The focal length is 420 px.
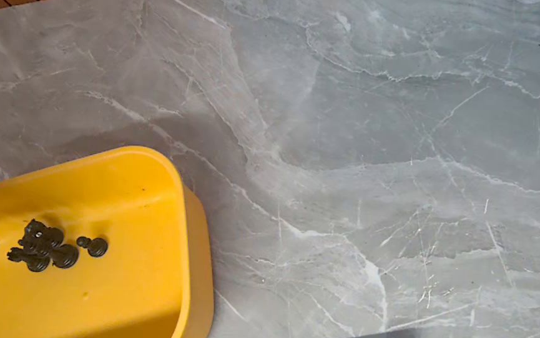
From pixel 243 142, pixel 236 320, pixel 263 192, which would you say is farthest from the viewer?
pixel 243 142

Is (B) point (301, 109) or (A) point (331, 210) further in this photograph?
(B) point (301, 109)

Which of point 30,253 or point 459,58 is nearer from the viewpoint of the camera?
point 459,58

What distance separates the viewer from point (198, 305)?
1.029 ft

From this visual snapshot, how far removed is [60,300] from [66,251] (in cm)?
3.8

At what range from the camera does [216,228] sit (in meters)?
0.384

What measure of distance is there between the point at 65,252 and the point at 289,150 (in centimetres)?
20.6

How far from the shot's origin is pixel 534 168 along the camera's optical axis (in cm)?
30.7

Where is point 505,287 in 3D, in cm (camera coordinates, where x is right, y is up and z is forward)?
(17.7, -8.4, 28.5)

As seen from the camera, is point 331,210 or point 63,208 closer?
point 331,210

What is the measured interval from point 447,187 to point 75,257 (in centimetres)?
32.4

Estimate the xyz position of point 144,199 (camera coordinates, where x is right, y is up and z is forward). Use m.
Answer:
(-0.104, -0.027, 0.409)

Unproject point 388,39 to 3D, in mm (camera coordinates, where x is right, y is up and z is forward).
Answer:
(115, 116, 397)

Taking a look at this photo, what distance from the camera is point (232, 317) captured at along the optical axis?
1.148ft

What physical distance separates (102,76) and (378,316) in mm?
360

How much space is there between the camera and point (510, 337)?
272mm

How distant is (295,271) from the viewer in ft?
1.134

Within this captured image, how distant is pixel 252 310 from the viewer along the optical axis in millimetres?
347

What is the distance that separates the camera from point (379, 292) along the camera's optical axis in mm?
317

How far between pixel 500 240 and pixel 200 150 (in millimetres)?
276

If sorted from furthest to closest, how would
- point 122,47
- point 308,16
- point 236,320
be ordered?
1. point 122,47
2. point 308,16
3. point 236,320

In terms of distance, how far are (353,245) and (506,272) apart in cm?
12.2

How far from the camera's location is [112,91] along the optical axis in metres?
0.478
